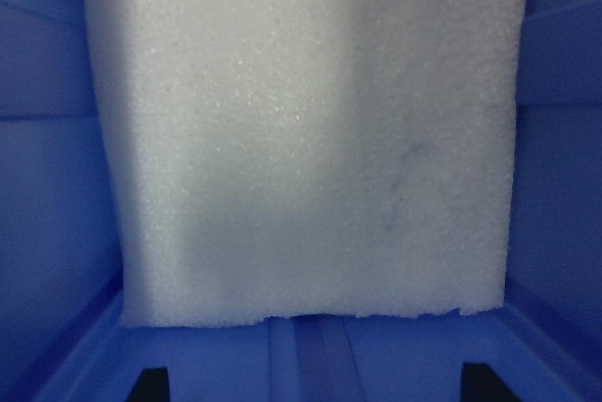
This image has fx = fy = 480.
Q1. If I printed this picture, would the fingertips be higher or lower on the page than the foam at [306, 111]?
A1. lower

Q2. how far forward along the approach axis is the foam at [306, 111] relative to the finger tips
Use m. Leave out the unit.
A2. 0.04

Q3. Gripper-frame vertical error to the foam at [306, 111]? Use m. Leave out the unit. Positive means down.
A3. -0.09

